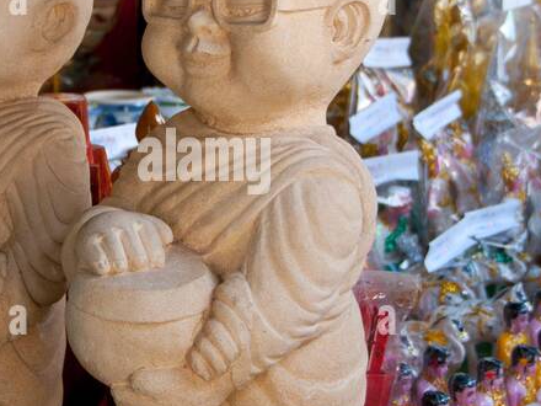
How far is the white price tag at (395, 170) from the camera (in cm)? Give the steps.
Endpoints: (364, 165), (420, 158)
Real size ≈ 7.8 cm
Size in the image = √((420 - 364)² + (165 - 158)²) = 56 px
Focal length ≈ 1780 px
Depth = focal length · real size / size in the image = 1780 · 7.8 / 56 = 247.9 cm
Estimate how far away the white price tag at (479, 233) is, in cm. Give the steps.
Endpoints: (424, 257), (523, 213)
Real size ≈ 14.6 cm
Size in the image = √((523 - 424)² + (257 - 213)²) = 108 px
Depth = focal length · real size / size in the image = 1780 · 14.6 / 108 = 240.6 cm
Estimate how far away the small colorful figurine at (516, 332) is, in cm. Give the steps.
Endpoints: (521, 301), (506, 364)
Real size ≈ 7.6 cm
Size in the image = √((521 - 506)² + (364 - 301)²) = 65 px
Depth = focal length · real size / size in the image = 1780 · 7.6 / 65 = 208.1 cm
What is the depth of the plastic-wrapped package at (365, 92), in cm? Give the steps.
Endpoints: (381, 37), (380, 155)
Real size ≈ 17.6 cm
Size in the image = √((381 - 380)² + (155 - 37)²) = 118 px
Depth = focal length · real size / size in the image = 1780 · 17.6 / 118 = 265.5 cm
